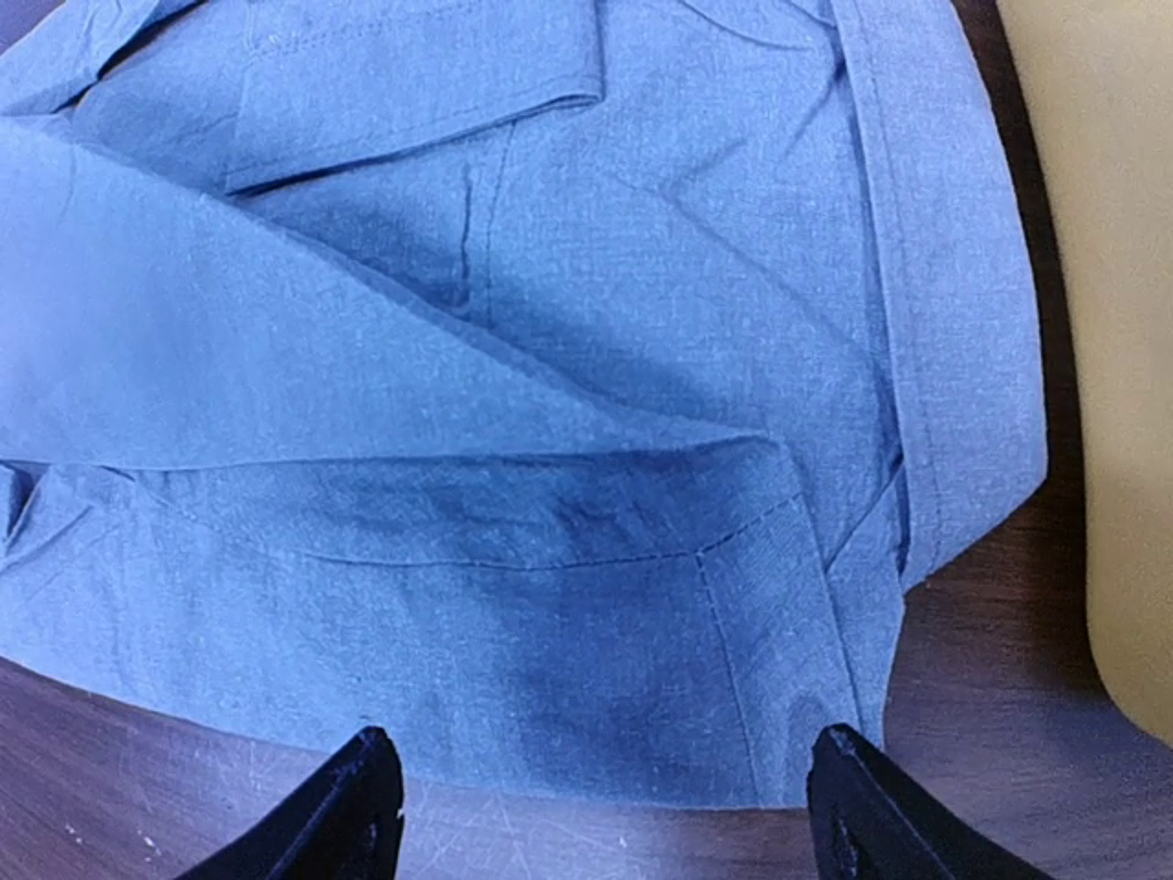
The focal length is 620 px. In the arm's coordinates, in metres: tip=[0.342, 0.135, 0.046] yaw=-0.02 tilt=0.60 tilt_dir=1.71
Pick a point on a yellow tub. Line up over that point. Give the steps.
Yellow tub: pixel (1100, 275)
Spot straight below the gripper: (620, 727)
Gap right in the image ≈ 0.111 m
Gap up in the image ≈ 0.088 m
Image right, in the arm's axes = (cos(yaw), sin(yaw)) = (cos(-0.02), sin(-0.02)) = (1.000, -0.020)
Image up, in the arm's axes = (-sin(yaw), cos(yaw)) = (0.020, 1.000)
Move = gap right × image right + gap up × image up = 0.111 × (1.000, -0.020) + 0.088 × (0.020, 1.000) = (0.113, 0.086) m
Target = tip + move = (0.342, 0.135) + (0.113, 0.086) = (0.455, 0.221) m
Length of the move = √(0.113² + 0.086²) = 0.142 m
Already lined up (within 0.02 m)? 0.142 ≥ 0.02, so no
